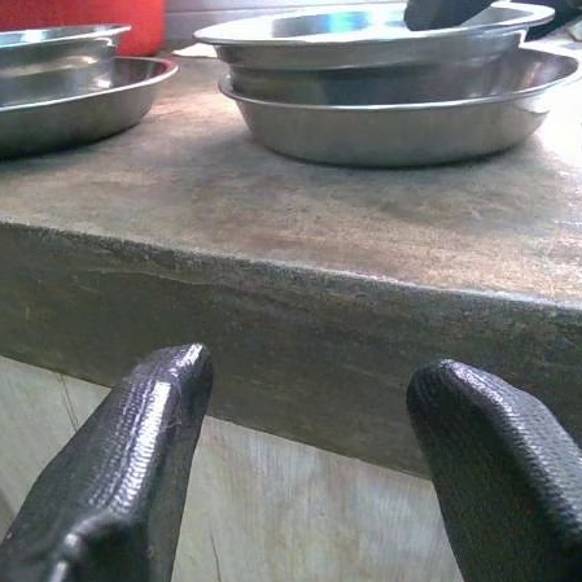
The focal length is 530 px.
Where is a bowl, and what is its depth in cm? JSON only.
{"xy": [460, 110], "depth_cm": 19.1}
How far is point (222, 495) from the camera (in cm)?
28.1
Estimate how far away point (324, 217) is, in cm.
18.3
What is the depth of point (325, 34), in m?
0.30
